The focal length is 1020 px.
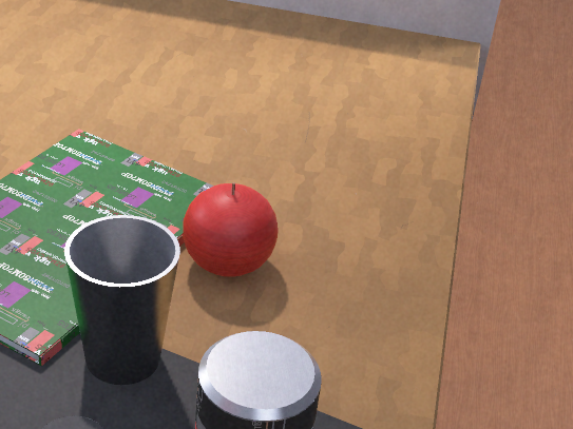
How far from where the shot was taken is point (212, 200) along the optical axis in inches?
29.88

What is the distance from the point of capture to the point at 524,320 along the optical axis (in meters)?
2.15

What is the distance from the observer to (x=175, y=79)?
1.03 metres

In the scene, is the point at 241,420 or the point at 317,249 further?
the point at 317,249

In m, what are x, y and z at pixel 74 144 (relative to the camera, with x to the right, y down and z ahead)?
(-0.188, -0.062, 0.900)

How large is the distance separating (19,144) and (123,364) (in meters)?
0.32

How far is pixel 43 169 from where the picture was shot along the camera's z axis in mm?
865

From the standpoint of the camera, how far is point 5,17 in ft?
3.63

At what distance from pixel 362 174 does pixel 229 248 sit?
0.21 metres

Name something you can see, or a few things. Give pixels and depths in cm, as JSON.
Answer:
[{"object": "cup", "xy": [122, 310], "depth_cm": 63.6}, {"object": "book", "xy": [24, 236], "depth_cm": 79.0}]

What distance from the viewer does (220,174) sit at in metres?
0.90

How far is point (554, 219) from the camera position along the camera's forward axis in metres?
2.45

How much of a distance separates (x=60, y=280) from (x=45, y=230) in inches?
2.50

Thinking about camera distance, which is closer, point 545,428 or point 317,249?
point 317,249

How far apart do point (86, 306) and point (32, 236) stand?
16.9 centimetres

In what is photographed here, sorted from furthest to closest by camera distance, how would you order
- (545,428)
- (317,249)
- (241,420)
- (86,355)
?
(545,428) > (317,249) > (86,355) > (241,420)

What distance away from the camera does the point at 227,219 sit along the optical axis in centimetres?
74.8

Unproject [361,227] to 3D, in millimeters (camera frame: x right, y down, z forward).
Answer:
(63, 11, 859)
